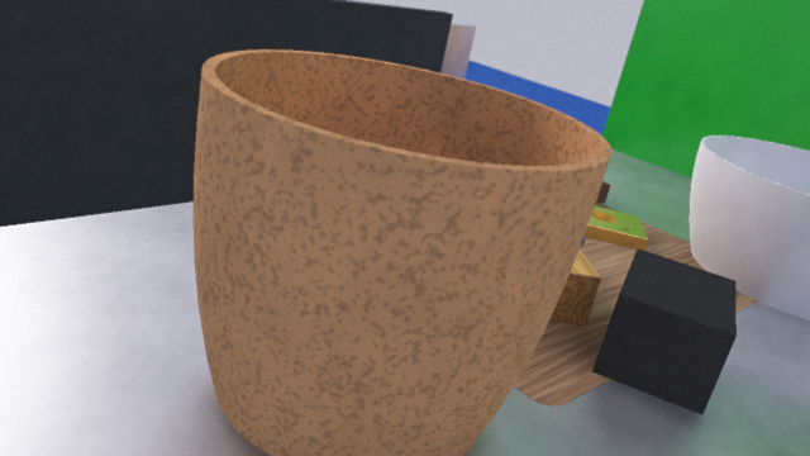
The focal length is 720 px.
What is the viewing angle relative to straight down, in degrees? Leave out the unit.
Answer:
69
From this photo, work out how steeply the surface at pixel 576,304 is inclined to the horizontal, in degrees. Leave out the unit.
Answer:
90
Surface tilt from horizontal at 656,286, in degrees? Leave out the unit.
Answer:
0
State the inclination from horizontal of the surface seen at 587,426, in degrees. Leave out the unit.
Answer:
0
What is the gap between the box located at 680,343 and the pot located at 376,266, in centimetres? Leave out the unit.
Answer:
6.8
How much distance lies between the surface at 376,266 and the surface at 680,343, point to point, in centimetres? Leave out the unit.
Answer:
22.6
